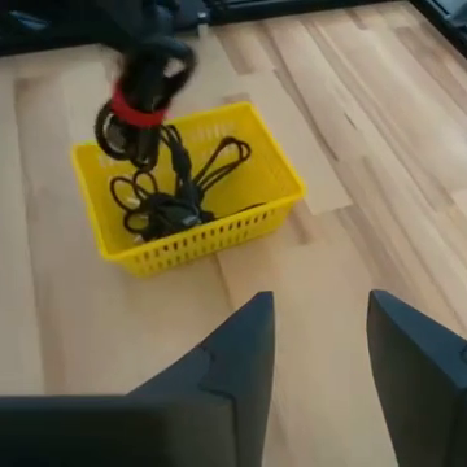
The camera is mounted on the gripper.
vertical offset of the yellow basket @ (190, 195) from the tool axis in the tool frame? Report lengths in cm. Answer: 3.1 down
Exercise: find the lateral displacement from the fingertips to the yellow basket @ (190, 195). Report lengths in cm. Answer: 8.6 left
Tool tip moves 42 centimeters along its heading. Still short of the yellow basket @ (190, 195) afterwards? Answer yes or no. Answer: no
